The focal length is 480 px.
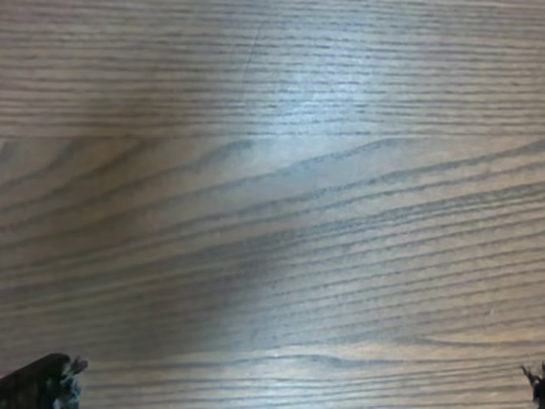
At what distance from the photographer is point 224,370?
10.79 inches

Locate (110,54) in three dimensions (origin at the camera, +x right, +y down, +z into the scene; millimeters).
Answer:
(-80, -75, 247)

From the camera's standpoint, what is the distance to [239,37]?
251 mm

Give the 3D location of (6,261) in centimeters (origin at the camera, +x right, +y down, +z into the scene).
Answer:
(-13.6, 3.0, 25.6)

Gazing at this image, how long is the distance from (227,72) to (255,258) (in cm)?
10.1

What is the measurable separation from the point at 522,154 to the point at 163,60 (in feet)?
0.686

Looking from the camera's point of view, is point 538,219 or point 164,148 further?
point 538,219

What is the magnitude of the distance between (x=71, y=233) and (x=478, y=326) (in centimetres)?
24.2

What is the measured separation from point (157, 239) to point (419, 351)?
169mm

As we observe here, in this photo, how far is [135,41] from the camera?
0.247 meters

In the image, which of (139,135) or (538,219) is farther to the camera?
(538,219)

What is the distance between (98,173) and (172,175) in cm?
3.7

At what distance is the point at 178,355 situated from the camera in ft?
0.887

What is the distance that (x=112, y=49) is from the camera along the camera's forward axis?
9.71 inches

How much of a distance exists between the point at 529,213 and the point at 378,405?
0.150 m

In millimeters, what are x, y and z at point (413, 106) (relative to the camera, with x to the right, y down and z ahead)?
(80, -55, 262)

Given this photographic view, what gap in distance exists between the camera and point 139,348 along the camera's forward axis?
0.268m

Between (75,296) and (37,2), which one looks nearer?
(37,2)

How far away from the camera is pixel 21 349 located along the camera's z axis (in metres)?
0.263

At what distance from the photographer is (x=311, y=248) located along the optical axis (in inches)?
10.57

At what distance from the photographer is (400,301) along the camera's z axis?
27.7cm
